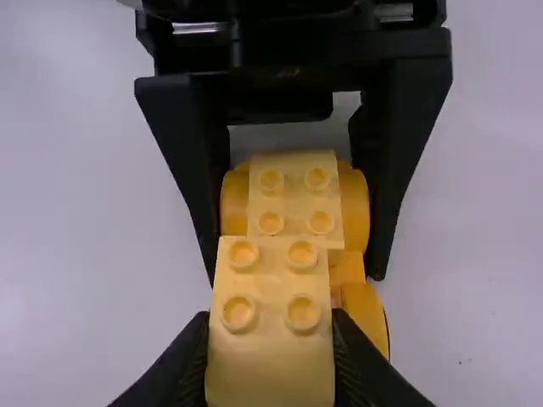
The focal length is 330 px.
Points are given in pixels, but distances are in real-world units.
Euclidean distance the point at column 286, row 80 to the point at column 340, row 260 - 66 mm
the point at column 286, row 80 or the point at column 194, row 386 in front - the point at column 194, row 386
spatial distance the point at column 281, row 187 to the point at column 194, row 386 - 66 mm
estimated 3D distance, the point at column 214, row 348 to the point at column 86, row 36 - 241 mm
larger camera distance the point at column 303, row 231 or the point at column 214, row 348 - the point at column 303, row 231
the point at column 340, row 260 observed depth - 116 mm
range to the point at column 281, row 187 - 117 mm
